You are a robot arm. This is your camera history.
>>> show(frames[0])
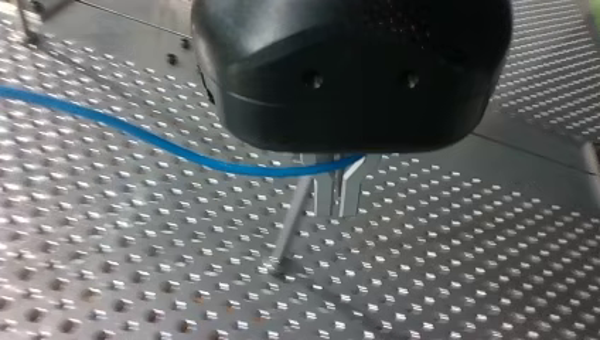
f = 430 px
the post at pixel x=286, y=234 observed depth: 26.6 cm
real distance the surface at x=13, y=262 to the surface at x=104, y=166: 8.9 cm
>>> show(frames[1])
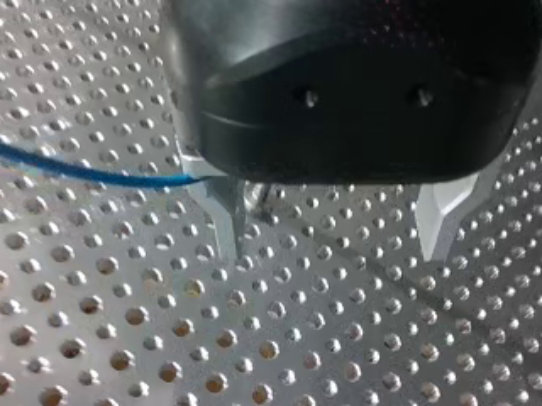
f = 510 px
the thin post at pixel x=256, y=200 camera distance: 27.2 cm
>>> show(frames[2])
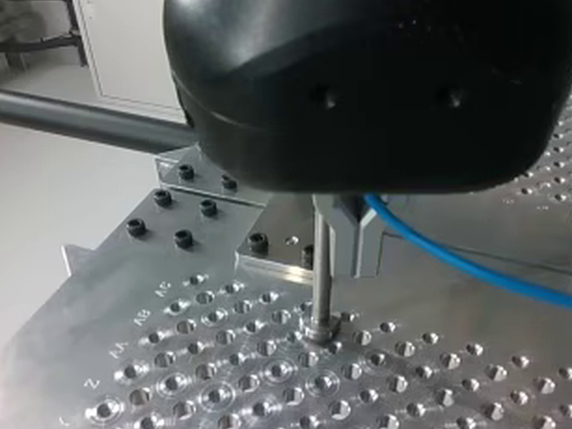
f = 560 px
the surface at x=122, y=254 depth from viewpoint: 31.0 cm
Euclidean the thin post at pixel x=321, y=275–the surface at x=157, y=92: 175.9 cm
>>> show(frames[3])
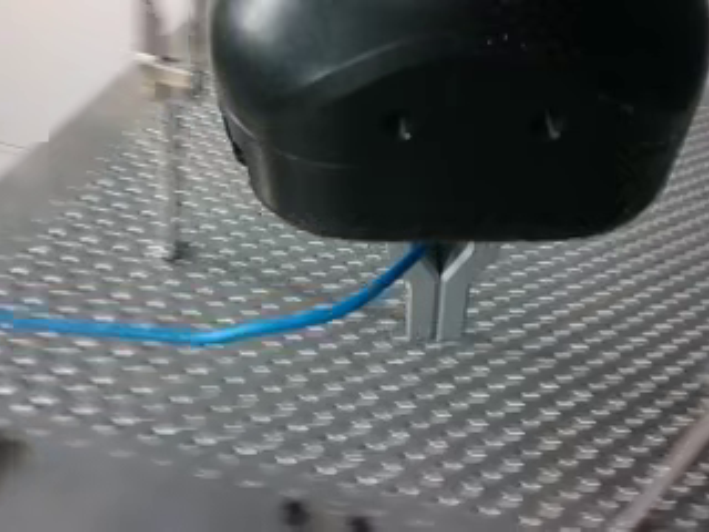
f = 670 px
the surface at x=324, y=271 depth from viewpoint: 43.5 cm
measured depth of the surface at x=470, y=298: 43.7 cm
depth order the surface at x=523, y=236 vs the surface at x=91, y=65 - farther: the surface at x=91, y=65
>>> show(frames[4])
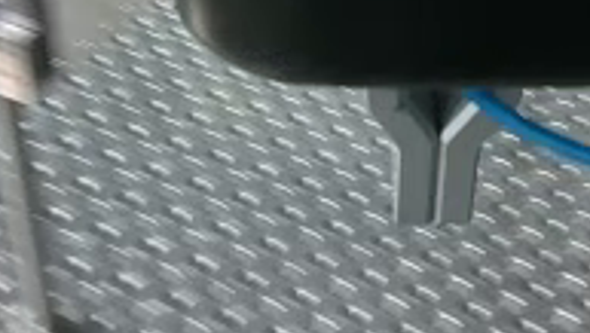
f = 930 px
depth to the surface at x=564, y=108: 44.7 cm
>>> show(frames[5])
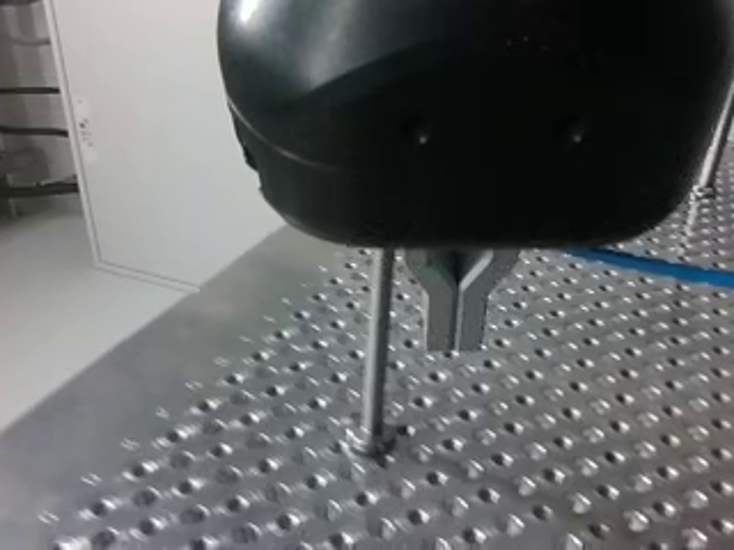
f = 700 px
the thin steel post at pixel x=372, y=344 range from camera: 25.1 cm
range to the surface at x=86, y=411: 28.8 cm
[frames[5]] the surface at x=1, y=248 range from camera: 194.2 cm
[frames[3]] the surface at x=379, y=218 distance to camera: 9.3 cm
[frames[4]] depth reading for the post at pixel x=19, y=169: 27.2 cm
